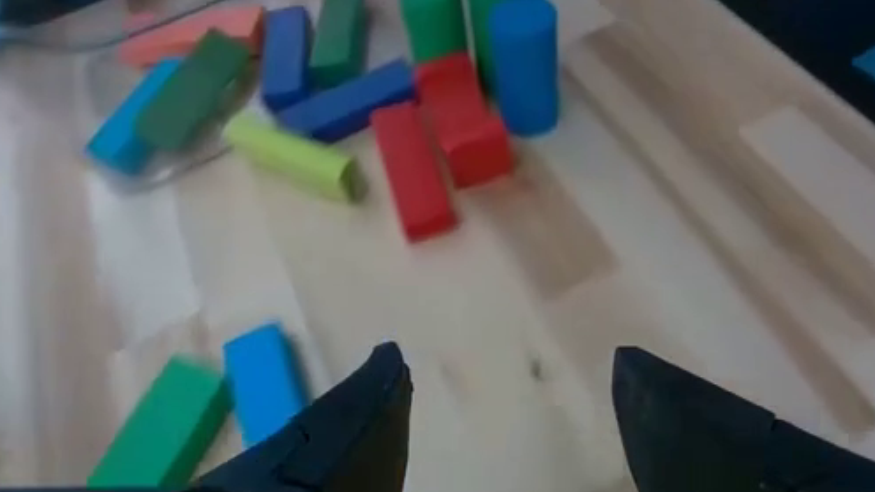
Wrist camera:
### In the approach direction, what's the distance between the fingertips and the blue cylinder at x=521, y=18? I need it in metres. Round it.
0.17 m

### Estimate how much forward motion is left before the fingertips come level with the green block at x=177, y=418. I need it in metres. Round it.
0.09 m

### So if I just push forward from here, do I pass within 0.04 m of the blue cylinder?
No

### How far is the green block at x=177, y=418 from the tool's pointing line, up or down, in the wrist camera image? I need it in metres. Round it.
Down: 0.07 m

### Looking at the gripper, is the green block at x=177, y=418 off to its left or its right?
Left

